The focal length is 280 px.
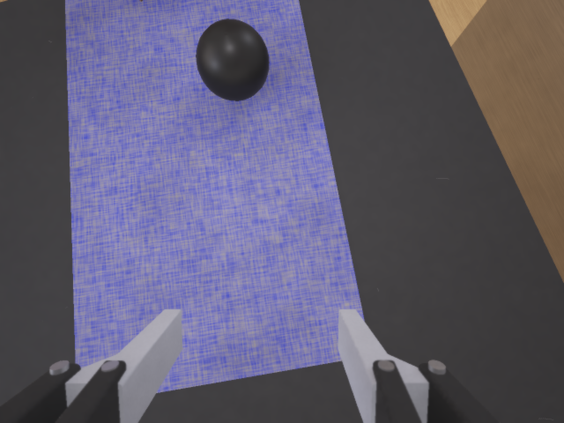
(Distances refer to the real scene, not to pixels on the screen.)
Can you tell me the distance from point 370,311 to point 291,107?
198mm

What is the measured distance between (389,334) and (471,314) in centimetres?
7.1

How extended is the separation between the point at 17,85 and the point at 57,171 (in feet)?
0.338

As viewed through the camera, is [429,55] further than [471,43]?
No

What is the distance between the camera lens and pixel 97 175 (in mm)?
259

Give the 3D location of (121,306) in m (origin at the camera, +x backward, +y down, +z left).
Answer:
(-0.238, 0.081, 0.137)

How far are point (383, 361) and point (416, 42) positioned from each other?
1.015ft

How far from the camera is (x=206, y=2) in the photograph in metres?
0.291

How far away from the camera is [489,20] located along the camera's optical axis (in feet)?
1.789

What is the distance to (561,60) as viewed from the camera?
44.9 centimetres

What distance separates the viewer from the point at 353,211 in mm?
251

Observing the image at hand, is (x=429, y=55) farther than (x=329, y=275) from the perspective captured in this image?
Yes

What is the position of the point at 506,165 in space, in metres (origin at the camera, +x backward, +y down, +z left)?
(-0.258, -0.043, -0.206)

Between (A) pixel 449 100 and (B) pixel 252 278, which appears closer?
(B) pixel 252 278

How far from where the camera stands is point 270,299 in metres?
0.238

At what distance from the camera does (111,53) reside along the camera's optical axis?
282 millimetres

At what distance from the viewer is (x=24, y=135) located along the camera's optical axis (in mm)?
268
